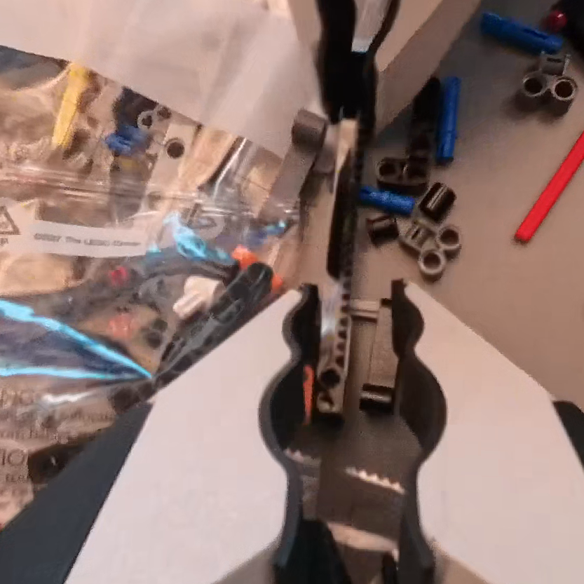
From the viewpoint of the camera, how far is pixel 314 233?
0.539 ft

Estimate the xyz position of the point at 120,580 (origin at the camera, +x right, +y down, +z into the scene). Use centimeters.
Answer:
(-2.0, 3.4, 6.6)

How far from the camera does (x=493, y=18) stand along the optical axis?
161 millimetres

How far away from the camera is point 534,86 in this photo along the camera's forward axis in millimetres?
156

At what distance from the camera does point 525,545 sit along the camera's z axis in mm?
64

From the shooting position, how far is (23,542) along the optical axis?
7.3cm

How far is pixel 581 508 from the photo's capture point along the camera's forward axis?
0.07 m

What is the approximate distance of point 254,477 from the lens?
0.259ft

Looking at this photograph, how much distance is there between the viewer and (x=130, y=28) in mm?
172

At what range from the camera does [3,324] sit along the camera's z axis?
129 mm
